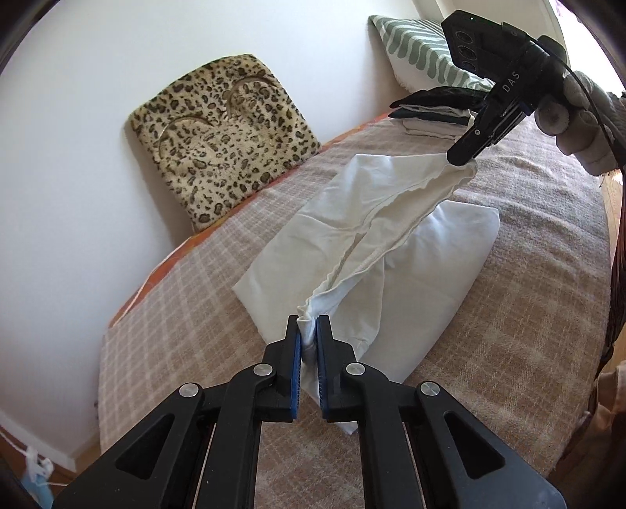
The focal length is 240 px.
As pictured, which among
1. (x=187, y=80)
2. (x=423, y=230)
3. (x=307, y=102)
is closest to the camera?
(x=423, y=230)

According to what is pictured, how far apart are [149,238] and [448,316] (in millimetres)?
601

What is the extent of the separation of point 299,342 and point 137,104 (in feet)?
1.929

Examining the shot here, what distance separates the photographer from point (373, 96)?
64.9 cm

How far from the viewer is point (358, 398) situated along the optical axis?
2.61 inches

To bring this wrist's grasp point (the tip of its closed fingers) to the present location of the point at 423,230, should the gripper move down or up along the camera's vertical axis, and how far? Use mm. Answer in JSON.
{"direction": "up", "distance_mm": 64}

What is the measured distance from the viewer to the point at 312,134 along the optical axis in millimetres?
522

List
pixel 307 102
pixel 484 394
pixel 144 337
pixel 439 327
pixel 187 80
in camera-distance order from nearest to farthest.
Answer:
pixel 484 394 → pixel 439 327 → pixel 144 337 → pixel 187 80 → pixel 307 102

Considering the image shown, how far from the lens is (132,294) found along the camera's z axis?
479 mm

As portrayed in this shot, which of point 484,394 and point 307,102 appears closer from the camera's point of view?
point 484,394

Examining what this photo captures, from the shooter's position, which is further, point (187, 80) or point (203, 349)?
point (187, 80)

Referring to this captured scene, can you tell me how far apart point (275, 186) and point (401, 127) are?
0.962 feet

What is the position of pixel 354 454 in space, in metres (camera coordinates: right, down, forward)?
(0.029, 0.124, 0.114)

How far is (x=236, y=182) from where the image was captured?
1.586 feet

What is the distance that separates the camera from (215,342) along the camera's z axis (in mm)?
232

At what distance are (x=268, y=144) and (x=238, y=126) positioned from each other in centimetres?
8.3

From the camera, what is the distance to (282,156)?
50.4 cm

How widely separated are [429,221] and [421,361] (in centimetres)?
14.4

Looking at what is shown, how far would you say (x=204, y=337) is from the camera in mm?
244

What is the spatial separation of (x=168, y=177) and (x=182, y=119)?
137 millimetres

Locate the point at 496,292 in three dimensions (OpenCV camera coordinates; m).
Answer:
(0.147, 0.026, 0.144)

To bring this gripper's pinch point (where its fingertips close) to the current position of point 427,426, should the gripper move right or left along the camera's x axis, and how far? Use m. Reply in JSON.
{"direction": "right", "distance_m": 0.034}

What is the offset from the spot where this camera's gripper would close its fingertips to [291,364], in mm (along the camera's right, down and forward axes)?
(-6, 3, -48)

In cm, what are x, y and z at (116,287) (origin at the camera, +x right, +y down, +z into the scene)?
(-46.2, 6.7, 44.1)

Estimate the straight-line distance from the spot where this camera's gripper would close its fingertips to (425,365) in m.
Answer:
0.087

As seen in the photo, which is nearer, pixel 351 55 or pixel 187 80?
pixel 187 80

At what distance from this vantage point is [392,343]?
0.520 ft
